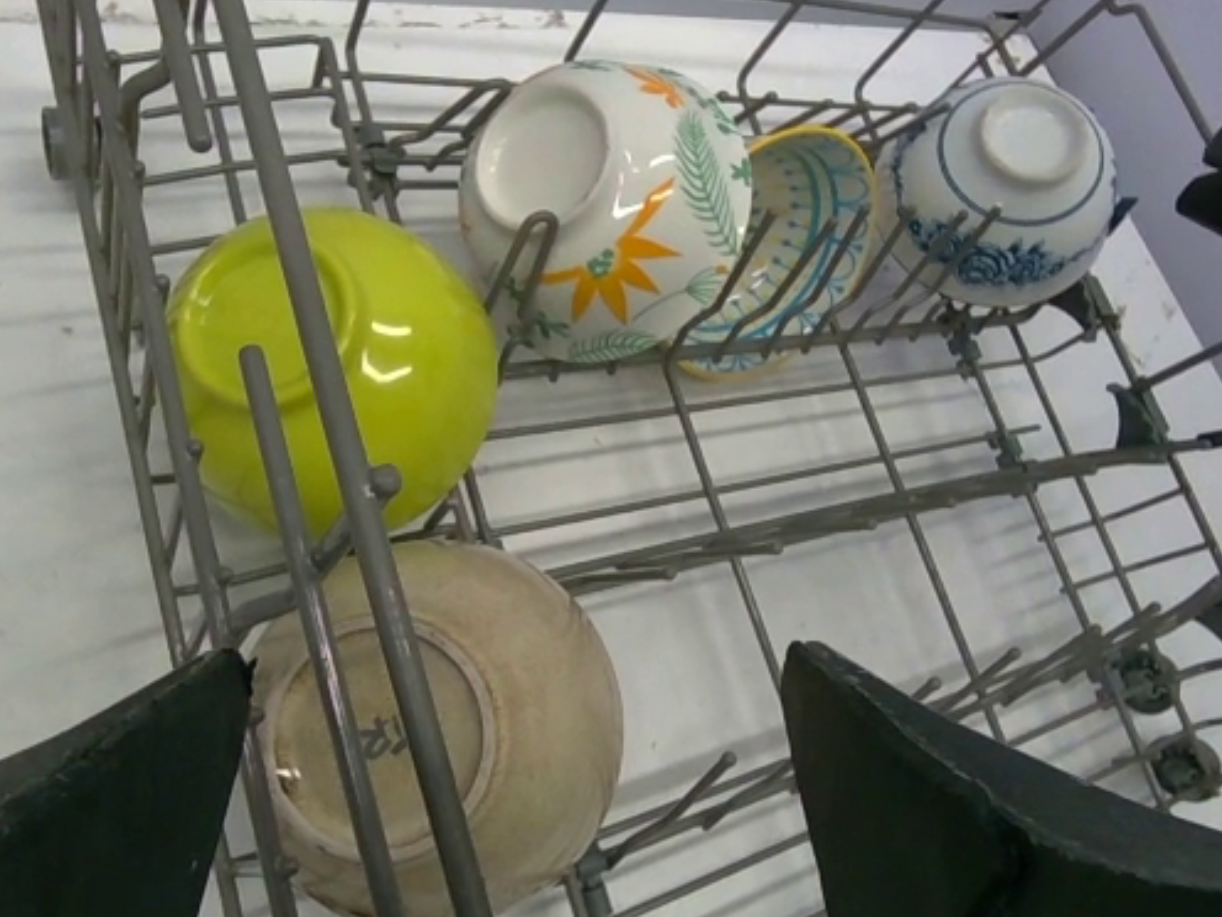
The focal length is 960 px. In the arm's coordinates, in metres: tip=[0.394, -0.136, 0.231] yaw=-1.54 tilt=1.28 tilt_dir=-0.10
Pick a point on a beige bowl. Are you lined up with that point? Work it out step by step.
Beige bowl: pixel (535, 703)
Where the gripper would land if lowered vertically: (380, 749)
Error right in the picture ~ 0.037 m
Error up in the picture ~ 0.013 m
Picture right, in the arm's axes = (cos(yaw), sin(yaw)) = (cos(-1.54), sin(-1.54)) = (0.031, -1.000)
Picture up, in the arm's axes = (-sin(yaw), cos(yaw)) = (1.000, 0.031)
Move = error right * picture right + error up * picture up = 0.037 * (0.031, -1.000) + 0.013 * (1.000, 0.031) = (0.014, -0.037) m
Goal = tip + move = (0.394, -0.136) + (0.014, -0.037) = (0.408, -0.173) m
Distance to move = sqrt(0.014**2 + (-0.037)**2) = 0.040 m
Lined up (within 0.02 m)? 0.040 >= 0.02, so no
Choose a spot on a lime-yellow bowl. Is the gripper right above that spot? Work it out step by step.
Lime-yellow bowl: pixel (412, 341)
Where the gripper would land if lowered vertically: (380, 749)
Error right in the picture ~ -0.001 m
Error up in the picture ~ 0.110 m
Picture right, in the arm's axes = (cos(yaw), sin(yaw)) = (cos(-1.54), sin(-1.54)) = (0.031, -1.000)
Picture up, in the arm's axes = (-sin(yaw), cos(yaw)) = (1.000, 0.031)
Move = error right * picture right + error up * picture up = -0.001 * (0.031, -1.000) + 0.110 * (1.000, 0.031) = (0.110, 0.004) m
Goal = tip + move = (0.394, -0.136) + (0.110, 0.004) = (0.504, -0.132) m
Distance to move = sqrt(0.110**2 + 0.004**2) = 0.110 m
Lined up (within 0.02 m)? 0.110 >= 0.02, so no
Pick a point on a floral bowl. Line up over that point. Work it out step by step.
Floral bowl: pixel (604, 198)
Where the gripper would land if lowered vertically: (380, 749)
Error right in the picture ~ 0.061 m
Error up in the picture ~ 0.181 m
Picture right, in the arm's axes = (cos(yaw), sin(yaw)) = (cos(-1.54), sin(-1.54)) = (0.031, -1.000)
Picture up, in the arm's axes = (-sin(yaw), cos(yaw)) = (1.000, 0.031)
Move = error right * picture right + error up * picture up = 0.061 * (0.031, -1.000) + 0.181 * (1.000, 0.031) = (0.183, -0.055) m
Goal = tip + move = (0.394, -0.136) + (0.183, -0.055) = (0.577, -0.191) m
Distance to move = sqrt(0.183**2 + (-0.055)**2) = 0.191 m
Lined up already (within 0.02 m)? 0.191 >= 0.02, so no
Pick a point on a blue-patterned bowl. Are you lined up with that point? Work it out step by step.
Blue-patterned bowl: pixel (1006, 186)
Where the gripper would land if lowered vertically: (380, 749)
Error right in the picture ~ 0.261 m
Error up in the picture ~ 0.260 m
Picture right, in the arm's axes = (cos(yaw), sin(yaw)) = (cos(-1.54), sin(-1.54)) = (0.031, -1.000)
Picture up, in the arm's axes = (-sin(yaw), cos(yaw)) = (1.000, 0.031)
Move = error right * picture right + error up * picture up = 0.261 * (0.031, -1.000) + 0.260 * (1.000, 0.031) = (0.268, -0.253) m
Goal = tip + move = (0.394, -0.136) + (0.268, -0.253) = (0.662, -0.389) m
Distance to move = sqrt(0.268**2 + (-0.253)**2) = 0.369 m
Lined up (within 0.02 m)? 0.369 >= 0.02, so no
